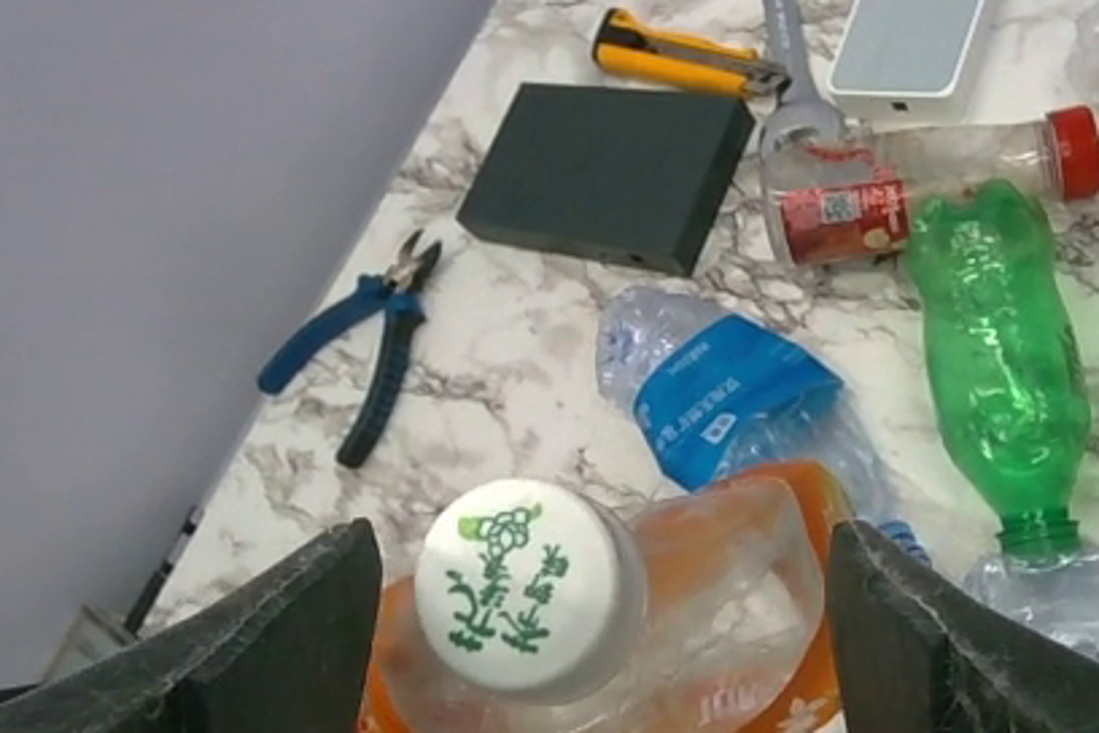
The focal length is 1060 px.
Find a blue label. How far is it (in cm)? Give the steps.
Location: (734, 375)
Endpoints: (653, 448), (793, 343)
Span in the image = √((793 - 653)² + (448 - 343)²) = 175 px
True span ≈ 8.4 cm
Depth = focal length · true span / span in the image = 1060 · 8.4 / 175 = 50.9 cm
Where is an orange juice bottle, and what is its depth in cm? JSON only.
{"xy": [585, 661], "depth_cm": 13.7}
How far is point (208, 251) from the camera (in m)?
0.679
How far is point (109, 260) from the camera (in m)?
0.632
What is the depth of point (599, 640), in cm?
13.6
